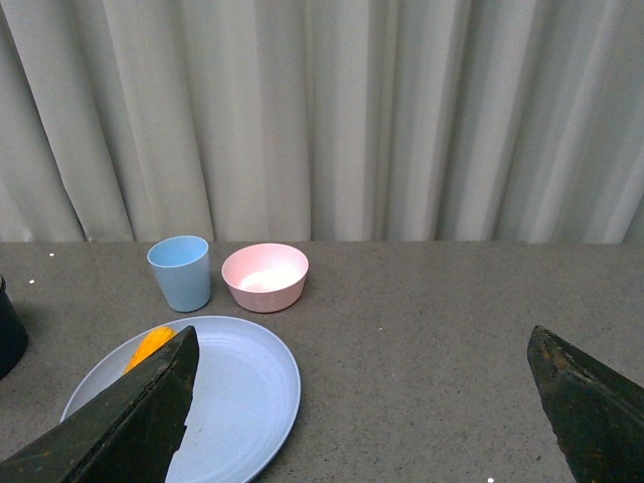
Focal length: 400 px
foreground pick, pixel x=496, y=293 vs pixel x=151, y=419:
pixel x=151, y=419
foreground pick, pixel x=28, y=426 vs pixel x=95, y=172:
pixel x=28, y=426
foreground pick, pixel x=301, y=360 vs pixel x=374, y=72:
pixel x=301, y=360
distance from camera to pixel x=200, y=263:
52.0 centimetres
